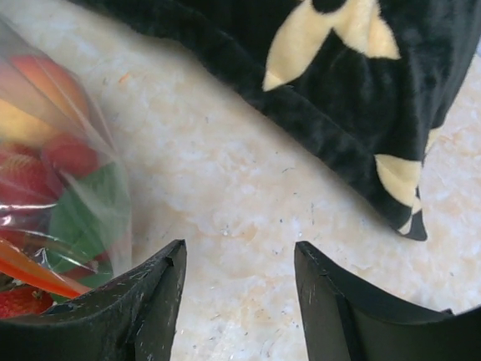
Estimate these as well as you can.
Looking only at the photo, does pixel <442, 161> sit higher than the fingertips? Yes.
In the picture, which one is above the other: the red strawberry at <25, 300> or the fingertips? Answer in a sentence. The fingertips appear above the red strawberry at <25, 300> in the picture.
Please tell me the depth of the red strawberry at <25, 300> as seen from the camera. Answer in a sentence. Looking through the camera, the red strawberry at <25, 300> is about 184 mm away.
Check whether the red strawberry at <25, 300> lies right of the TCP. No.
